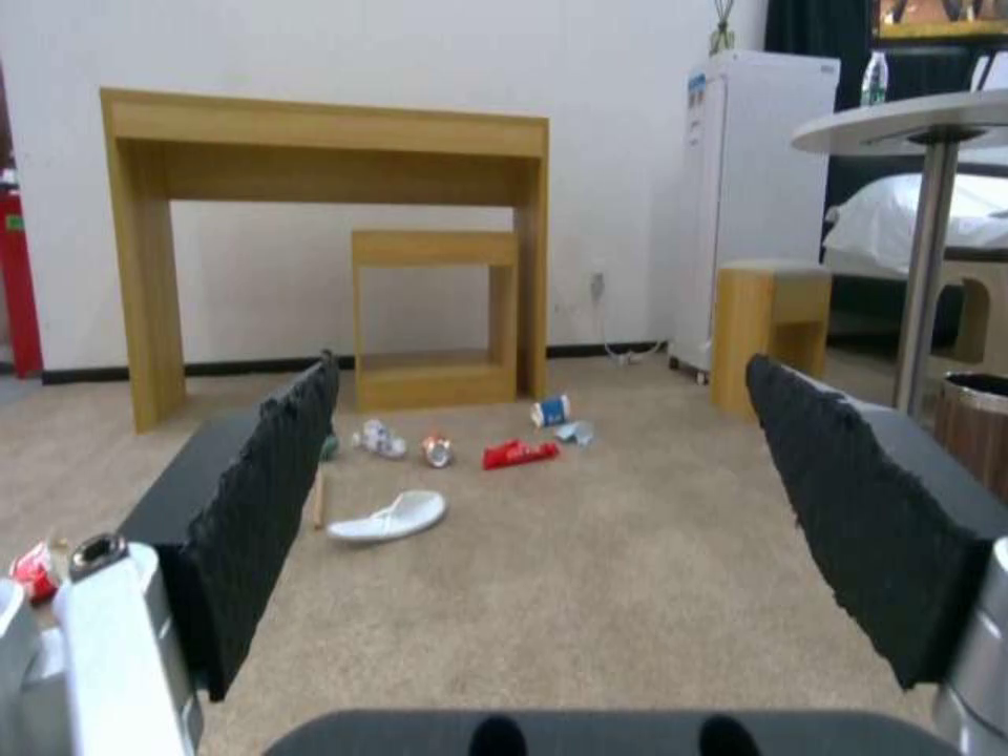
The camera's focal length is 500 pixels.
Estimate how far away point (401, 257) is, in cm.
170.7
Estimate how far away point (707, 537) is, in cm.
107.8
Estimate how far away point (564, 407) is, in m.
1.667
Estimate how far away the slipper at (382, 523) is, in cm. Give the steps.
Real size ≈ 22.4 cm
Edges: (344, 540), (443, 498)
Size in the image = sqrt((443 - 344)^2 + (540 - 498)^2) = 108 px
Depth = focal length * real size / size in the image = 500 * 22.4 / 108 = 103.7 cm
